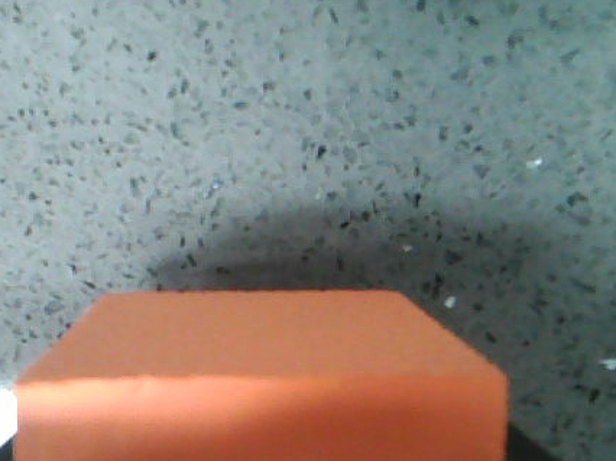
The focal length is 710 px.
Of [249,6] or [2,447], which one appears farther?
[249,6]

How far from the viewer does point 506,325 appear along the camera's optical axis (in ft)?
0.508

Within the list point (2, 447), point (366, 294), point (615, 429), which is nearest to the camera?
point (2, 447)

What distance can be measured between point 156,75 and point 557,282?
0.097 metres

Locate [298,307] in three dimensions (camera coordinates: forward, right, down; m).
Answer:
(0.108, -0.001, 0.012)

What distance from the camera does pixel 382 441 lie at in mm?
78

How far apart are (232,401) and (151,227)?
0.281ft

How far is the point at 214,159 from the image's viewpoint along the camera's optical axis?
0.155 meters

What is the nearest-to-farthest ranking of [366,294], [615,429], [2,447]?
[2,447]
[366,294]
[615,429]

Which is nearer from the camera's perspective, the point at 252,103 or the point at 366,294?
the point at 366,294

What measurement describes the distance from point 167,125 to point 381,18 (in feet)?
0.170

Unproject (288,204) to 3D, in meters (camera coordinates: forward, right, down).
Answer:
(0.155, -0.004, -0.006)

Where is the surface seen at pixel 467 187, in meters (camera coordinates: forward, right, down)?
(0.155, 0.034, -0.009)

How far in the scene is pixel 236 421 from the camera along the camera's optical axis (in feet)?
0.249

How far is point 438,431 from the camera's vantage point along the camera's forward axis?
7.9 centimetres

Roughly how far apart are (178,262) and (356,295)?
0.053 m

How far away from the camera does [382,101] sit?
155 mm

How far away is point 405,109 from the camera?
15.5 centimetres

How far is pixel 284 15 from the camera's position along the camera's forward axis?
0.511 ft

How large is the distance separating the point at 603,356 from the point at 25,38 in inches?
5.61

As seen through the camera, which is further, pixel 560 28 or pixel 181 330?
pixel 560 28

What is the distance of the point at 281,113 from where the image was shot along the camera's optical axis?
0.155 meters
